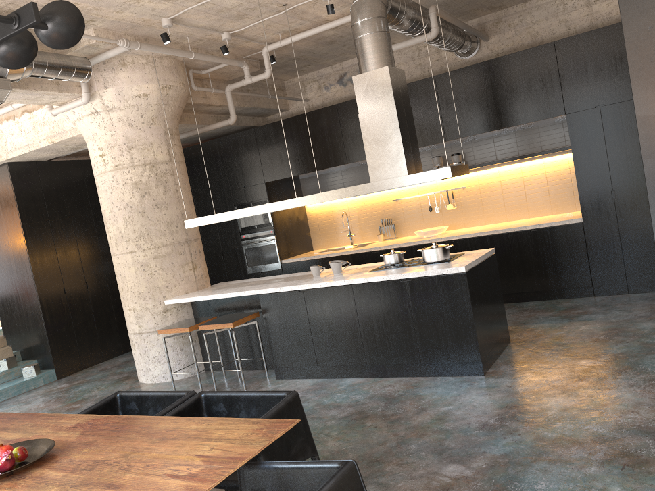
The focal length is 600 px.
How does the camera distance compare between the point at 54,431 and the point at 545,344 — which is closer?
the point at 54,431

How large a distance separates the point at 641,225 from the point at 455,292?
305 cm

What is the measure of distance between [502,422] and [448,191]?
5.21m

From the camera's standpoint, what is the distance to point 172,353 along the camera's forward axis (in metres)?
6.92

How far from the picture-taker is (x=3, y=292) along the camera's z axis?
8.49m

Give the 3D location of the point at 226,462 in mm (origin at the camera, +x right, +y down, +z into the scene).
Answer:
(-392, 847, 2326)

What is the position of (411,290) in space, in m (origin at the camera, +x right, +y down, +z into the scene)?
(0.74, 0.40, 5.25)

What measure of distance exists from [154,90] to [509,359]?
15.4 ft

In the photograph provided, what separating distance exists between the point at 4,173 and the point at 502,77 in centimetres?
658

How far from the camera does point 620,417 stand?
380 cm

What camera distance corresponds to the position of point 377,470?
12.1 ft

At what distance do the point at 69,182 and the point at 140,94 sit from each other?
9.30 ft

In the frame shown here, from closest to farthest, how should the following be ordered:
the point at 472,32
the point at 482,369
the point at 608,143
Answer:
the point at 482,369, the point at 608,143, the point at 472,32

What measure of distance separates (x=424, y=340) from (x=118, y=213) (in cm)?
380

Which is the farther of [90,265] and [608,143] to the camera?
[90,265]

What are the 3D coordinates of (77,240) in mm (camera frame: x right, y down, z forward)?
(-3655, -69, 8751)

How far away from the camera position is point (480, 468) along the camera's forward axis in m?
3.47

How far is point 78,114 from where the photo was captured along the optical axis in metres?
6.73

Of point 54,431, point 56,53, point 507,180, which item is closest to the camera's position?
point 54,431

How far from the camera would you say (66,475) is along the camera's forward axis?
99.1 inches

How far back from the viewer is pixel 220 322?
6.07 metres

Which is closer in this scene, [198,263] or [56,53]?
[56,53]

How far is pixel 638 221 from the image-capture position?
22.2 ft
